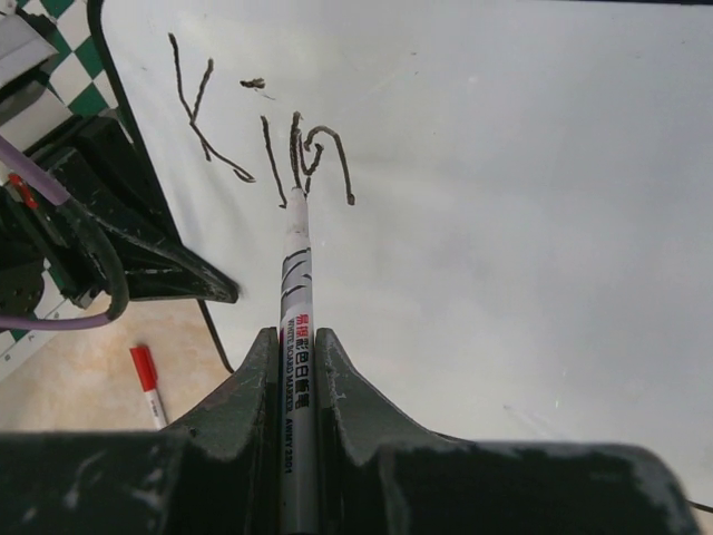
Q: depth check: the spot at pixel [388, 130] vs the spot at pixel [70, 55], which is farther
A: The spot at pixel [70, 55]
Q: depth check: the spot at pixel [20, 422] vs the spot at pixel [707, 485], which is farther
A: The spot at pixel [20, 422]
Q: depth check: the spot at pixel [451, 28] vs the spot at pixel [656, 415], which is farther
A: The spot at pixel [656, 415]
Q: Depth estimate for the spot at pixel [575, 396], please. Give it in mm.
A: 270 mm
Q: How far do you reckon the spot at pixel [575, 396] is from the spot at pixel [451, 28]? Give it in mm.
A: 207 mm
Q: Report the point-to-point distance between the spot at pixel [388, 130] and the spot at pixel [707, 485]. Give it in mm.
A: 290 mm
